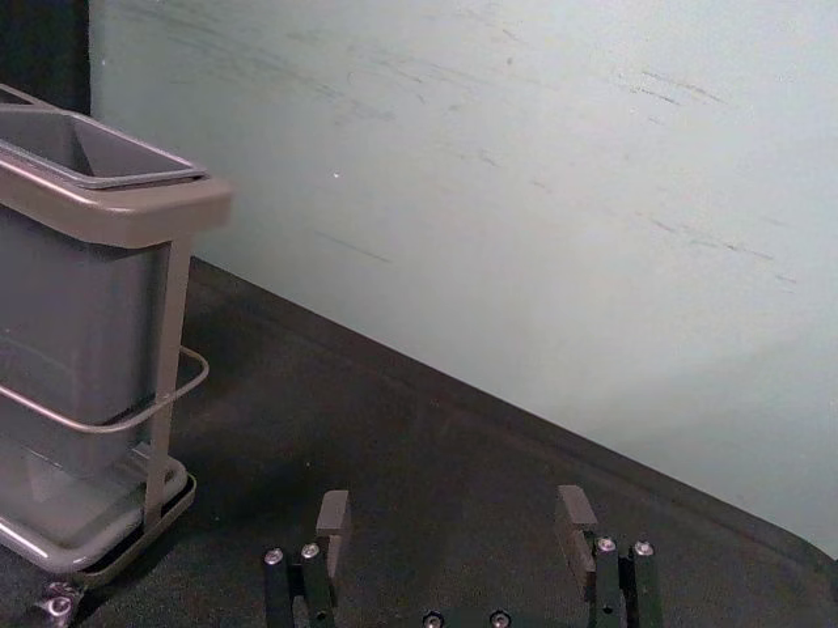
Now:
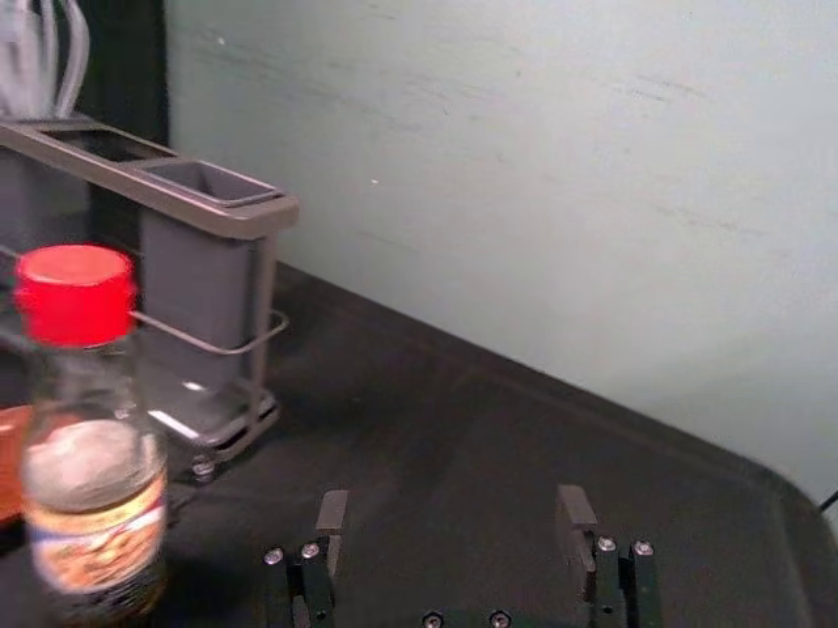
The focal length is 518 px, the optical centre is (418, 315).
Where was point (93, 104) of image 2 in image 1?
out of view
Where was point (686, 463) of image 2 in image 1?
[717, 540]
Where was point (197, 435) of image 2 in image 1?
[53, 553]
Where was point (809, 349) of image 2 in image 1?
[809, 386]
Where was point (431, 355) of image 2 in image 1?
[405, 396]
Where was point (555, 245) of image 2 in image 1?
[540, 259]
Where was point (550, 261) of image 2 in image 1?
[533, 276]
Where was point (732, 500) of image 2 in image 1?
[778, 592]
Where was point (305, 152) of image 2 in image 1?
[255, 136]
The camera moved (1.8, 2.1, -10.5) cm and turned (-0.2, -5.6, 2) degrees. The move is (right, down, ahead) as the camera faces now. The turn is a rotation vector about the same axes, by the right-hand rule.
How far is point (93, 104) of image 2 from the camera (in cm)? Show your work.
Match in image 1: out of view, so can't triangulate
Estimated depth ≈ 87.5 cm
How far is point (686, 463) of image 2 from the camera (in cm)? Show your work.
Match in image 1: (717, 540)
Lens distortion: small
Without the rotation = (717, 540) rotated by (0.2, 5.6, -2) degrees = (797, 540)
Shift in x = 797 - 686 = 111 px
Pixels from centre = 797 - 418 = 379 px
Depth = (focal length · move right - pixels from centre · move ahead) / shift = (518 · 1.8 - 379 · (-10.5)) / 111 = (932.4 - (-3979.5)) / 111 = 4911.9 / 111 = 44.3 cm
